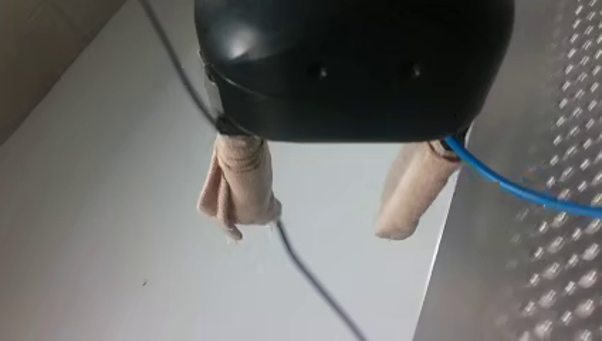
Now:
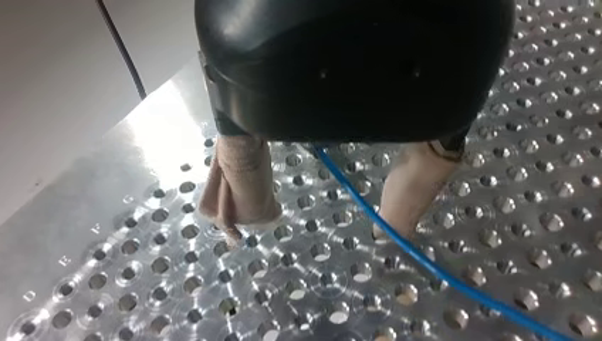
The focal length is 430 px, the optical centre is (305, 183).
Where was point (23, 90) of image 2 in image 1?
[96, 193]
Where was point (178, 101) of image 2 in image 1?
out of view
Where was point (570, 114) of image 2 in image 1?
out of view
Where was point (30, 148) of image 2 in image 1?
[122, 252]
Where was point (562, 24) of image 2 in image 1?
out of view
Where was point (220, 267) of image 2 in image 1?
out of view
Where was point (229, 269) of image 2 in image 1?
out of view
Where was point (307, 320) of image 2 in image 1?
out of view
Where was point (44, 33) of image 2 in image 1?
[97, 129]
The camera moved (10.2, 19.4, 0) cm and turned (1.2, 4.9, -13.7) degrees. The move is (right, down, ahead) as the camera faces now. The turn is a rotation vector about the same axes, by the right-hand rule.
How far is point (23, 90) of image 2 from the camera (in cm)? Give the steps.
Same point in image 1: (96, 193)
Lens distortion: small
Without the rotation = (96, 193) rotated by (-1.2, -4.9, 13.7) degrees = (52, 146)
Parallax in y = 146 - 90 = 56 px
Pixels from centre = 146 - 183 = -37 px
Depth = (focal length · move down - pixels from centre · move ahead) / parallax = (430 · 19.4 - (-37) · 0) / 56 = (8342 - 0) / 56 = 8342 / 56 = 149.0 cm
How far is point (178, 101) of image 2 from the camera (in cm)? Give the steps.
Same point in image 1: out of view, so can't triangulate
Depth by eye ≈ 26.8 cm
